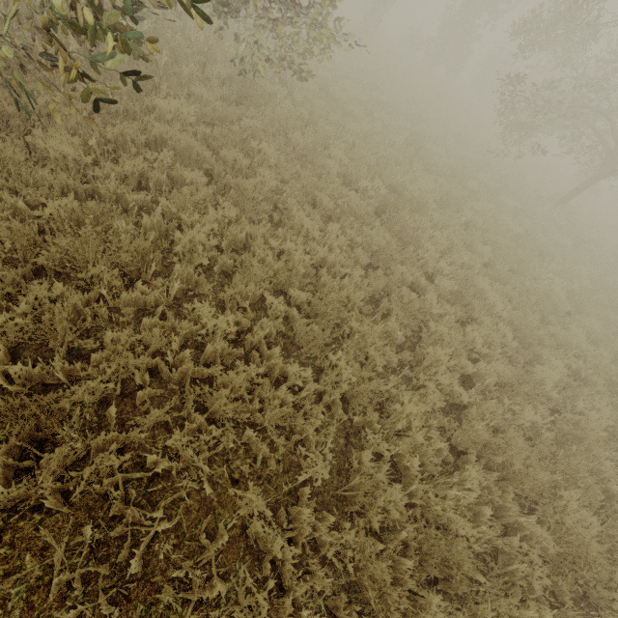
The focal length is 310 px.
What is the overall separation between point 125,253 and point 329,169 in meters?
5.50

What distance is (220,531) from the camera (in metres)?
2.79

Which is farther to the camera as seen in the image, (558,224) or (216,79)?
(558,224)

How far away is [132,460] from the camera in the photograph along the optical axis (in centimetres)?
291

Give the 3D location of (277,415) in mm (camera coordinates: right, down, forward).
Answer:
(-333, 1133, 3281)

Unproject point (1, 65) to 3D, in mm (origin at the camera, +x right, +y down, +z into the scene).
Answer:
(-2994, -2373, 3008)

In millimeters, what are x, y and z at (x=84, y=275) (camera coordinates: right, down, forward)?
(-2502, -371, 3443)

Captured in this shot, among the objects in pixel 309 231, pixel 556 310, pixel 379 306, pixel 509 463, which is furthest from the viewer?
pixel 556 310

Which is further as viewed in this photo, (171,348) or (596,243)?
(596,243)

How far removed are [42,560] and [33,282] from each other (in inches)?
102

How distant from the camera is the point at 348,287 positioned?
5031 mm

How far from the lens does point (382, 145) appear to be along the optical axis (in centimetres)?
1067

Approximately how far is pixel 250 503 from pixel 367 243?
16.4 feet

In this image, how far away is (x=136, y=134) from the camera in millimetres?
5129

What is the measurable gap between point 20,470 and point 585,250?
17.4m

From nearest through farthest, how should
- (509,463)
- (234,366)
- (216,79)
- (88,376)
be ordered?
(88,376)
(234,366)
(509,463)
(216,79)

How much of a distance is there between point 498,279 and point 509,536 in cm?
556

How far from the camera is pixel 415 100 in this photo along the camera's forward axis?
1645 cm

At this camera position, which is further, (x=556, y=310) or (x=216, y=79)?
(x=556, y=310)

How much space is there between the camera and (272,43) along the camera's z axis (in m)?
10.8

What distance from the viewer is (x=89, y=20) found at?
2.22 m

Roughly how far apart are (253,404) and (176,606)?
1684mm

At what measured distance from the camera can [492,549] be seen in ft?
12.6
